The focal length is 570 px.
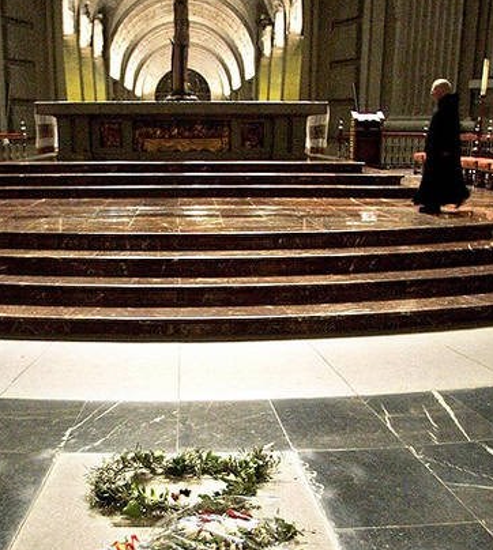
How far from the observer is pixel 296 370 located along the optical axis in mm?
3724

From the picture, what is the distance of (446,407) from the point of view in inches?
130

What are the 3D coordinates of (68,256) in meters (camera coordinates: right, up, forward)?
(-1.58, 0.17, 4.89)

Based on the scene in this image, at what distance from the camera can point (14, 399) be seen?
310 cm

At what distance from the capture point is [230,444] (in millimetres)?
2728

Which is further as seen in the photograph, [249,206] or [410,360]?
[249,206]

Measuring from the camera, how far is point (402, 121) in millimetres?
14113

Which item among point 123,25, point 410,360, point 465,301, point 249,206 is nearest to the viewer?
point 410,360

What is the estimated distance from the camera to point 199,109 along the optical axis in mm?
8819

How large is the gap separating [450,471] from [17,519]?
6.04ft

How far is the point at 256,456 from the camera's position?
2.50 m

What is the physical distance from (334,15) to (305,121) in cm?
835

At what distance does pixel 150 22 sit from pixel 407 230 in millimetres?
35238

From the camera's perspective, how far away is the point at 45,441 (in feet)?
8.75

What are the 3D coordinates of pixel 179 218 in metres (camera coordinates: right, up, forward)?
(-0.75, 0.62, 6.17)

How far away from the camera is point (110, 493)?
2.23m

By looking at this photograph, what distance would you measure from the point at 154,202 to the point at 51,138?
4.51m

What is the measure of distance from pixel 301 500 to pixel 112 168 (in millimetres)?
6941

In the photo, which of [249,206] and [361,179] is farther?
[361,179]

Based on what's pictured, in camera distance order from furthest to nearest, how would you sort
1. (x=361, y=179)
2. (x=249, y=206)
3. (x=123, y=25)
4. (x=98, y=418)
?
(x=123, y=25) > (x=361, y=179) > (x=249, y=206) > (x=98, y=418)

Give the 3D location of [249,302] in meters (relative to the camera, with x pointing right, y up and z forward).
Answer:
(0.01, -0.23, 4.73)

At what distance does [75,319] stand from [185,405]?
147cm
